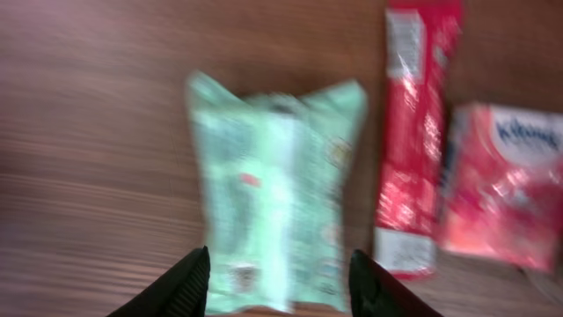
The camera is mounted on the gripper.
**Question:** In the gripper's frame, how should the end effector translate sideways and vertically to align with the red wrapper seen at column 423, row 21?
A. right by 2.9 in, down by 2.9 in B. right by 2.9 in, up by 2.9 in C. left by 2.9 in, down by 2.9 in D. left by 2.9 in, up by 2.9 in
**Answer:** B

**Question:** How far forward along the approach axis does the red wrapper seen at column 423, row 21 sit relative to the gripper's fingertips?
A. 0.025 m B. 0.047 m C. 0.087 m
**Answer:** C

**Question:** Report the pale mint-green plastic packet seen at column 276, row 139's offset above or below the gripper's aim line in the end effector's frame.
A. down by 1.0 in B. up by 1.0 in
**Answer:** B

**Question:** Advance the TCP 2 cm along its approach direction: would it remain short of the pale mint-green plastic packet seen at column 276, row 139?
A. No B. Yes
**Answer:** B

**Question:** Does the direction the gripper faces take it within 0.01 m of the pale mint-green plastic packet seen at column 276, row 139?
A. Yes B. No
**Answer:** B

